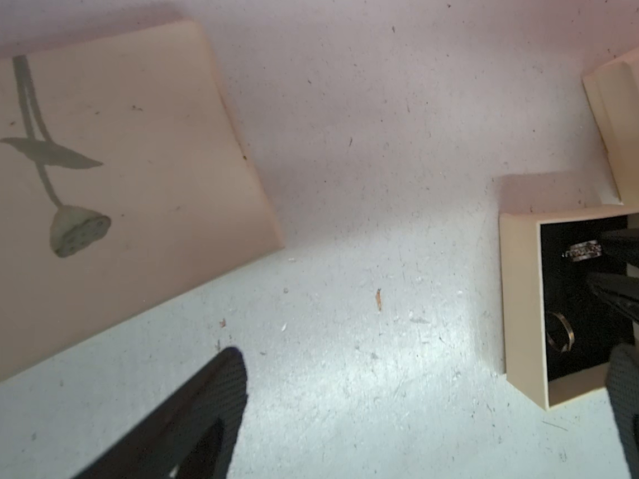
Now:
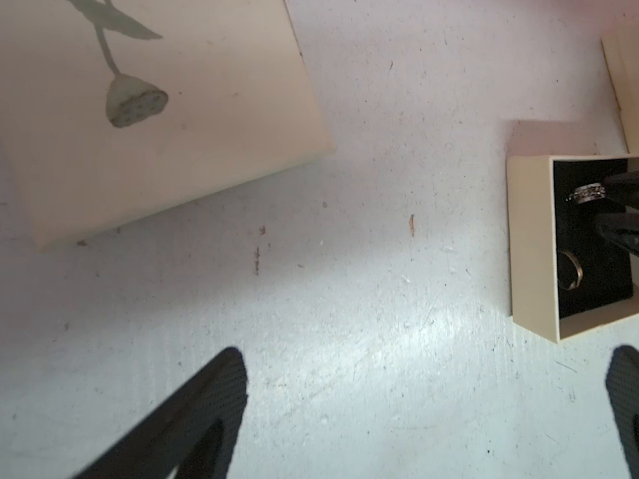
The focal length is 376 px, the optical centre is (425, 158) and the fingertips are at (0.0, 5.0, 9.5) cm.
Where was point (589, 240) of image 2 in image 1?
[584, 297]
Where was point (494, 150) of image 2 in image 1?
[466, 212]
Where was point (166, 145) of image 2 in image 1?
[112, 266]
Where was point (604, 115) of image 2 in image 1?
[589, 159]
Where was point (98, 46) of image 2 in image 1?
[40, 182]
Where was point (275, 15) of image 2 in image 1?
[216, 124]
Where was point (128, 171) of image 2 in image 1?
[76, 295]
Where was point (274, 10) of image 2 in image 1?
[215, 118]
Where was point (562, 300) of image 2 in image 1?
[553, 362]
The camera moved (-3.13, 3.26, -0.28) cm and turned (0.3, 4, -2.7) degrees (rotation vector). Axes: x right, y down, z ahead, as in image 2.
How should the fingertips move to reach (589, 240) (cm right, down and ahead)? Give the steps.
In image 1: (584, 297)
Lens distortion: small
Without the rotation = (584, 297) rotated by (-0.3, -4, 2.7) degrees = (548, 302)
Parallax in y = 302 − 240 = 62 px
Pixels from centre = 302 − 158 = 144 px
Depth = (focal length × move down − pixels from centre × move ahead) ÷ parallax = (376 × 3.26 − 144 × (-0.28)) ÷ 62 = (1225.76 − (-40.32)) ÷ 62 = 1266.08 ÷ 62 = 20.4 cm
Right of the camera ≈ 8.9 cm
Down from the camera ≈ 4.2 cm
Offset = (right, down, depth) − fingertips = (8.9, 4.2, 20.4) − (0.0, 5.0, 9.5) = (8.9, -0.8, 10.9) cm
Between the fingers? no
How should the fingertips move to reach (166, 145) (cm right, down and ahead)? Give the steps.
In image 1: (112, 266)
Lens distortion: small
Without the rotation = (112, 266) rotated by (-0.3, -4, 2.7) degrees = (59, 259)
Parallax in y = 259 − 145 = 114 px
Pixels from centre = 259 − 158 = 101 px
Depth = (focal length × move down − pixels from centre × move ahead) ÷ parallax = (376 × 3.26 − 101 × (-0.28)) ÷ 114 = (1225.76 − (-28.28)) ÷ 114 = 1254.04 ÷ 114 = 11.0 cm
Right of the camera = (x − centre x) × depth ÷ focal length = (166 − 425) × 11.0 ÷ 376 = -7.6 cm
Down from the camera = (y − centre y) × depth ÷ focal length = (145 − 158) × 11.0 ÷ 376 = -0.4 cm
Offset = (right, down, depth) − fingertips = (-7.6, -0.4, 11.0) − (0.0, 5.0, 9.5) = (-7.6, -5.4, 1.5) cm
Between the fingers? no
